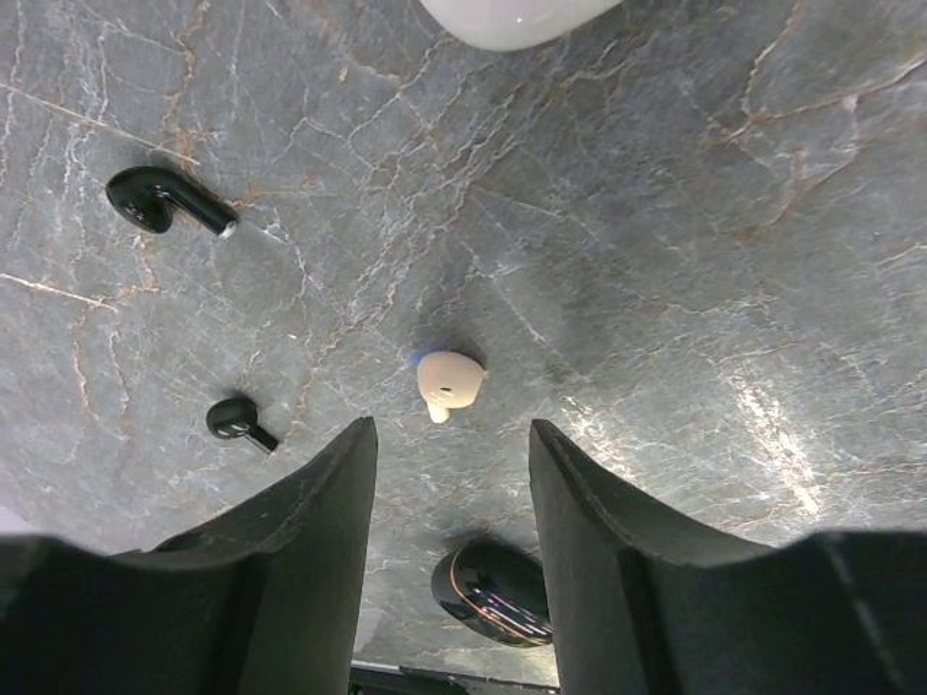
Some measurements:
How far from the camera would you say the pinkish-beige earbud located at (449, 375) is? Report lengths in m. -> About 0.149m
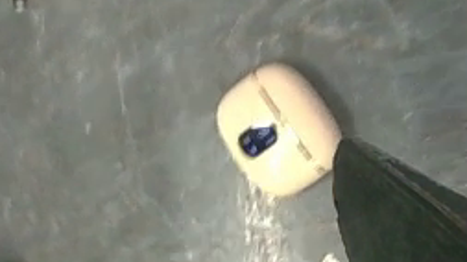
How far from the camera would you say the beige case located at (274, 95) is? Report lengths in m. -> About 0.308m
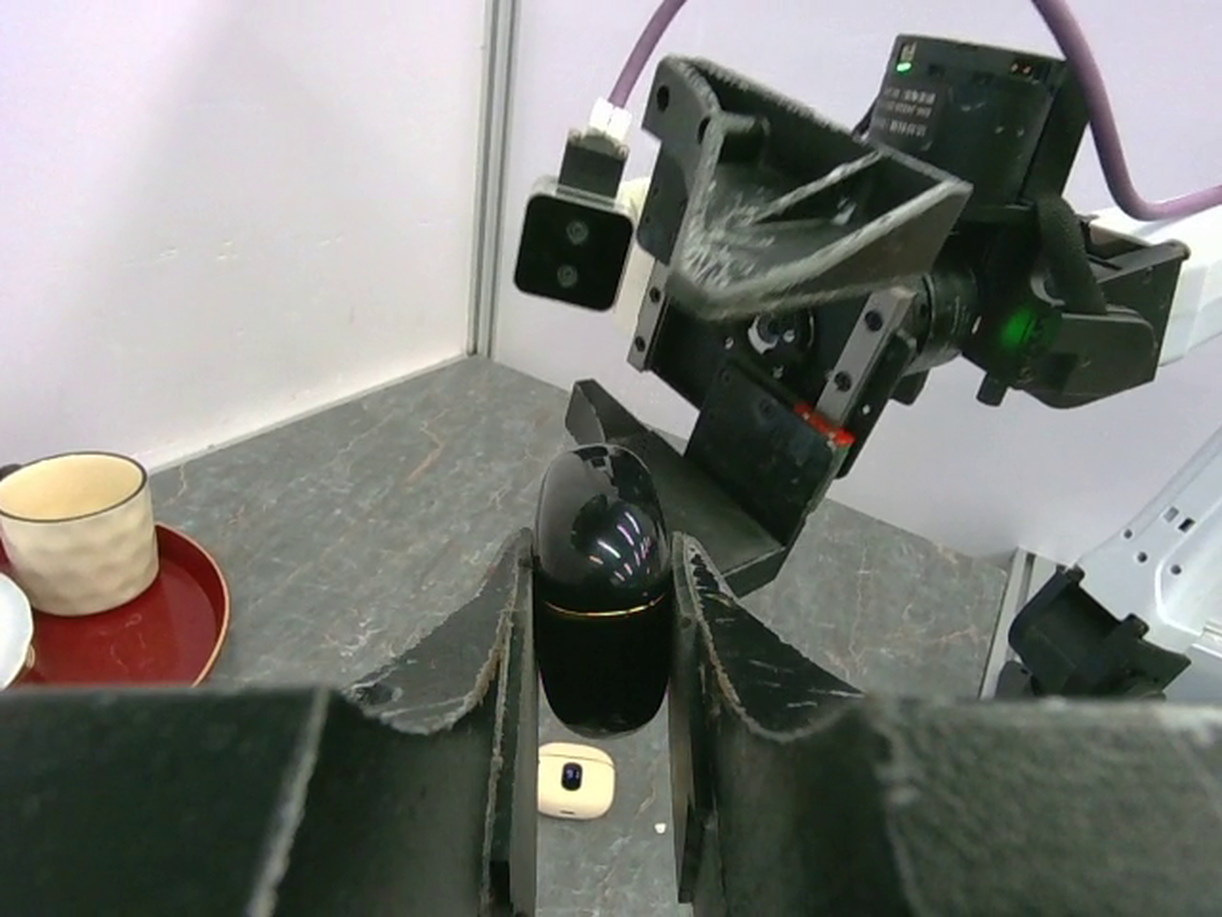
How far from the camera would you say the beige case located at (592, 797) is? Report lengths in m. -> About 0.442m
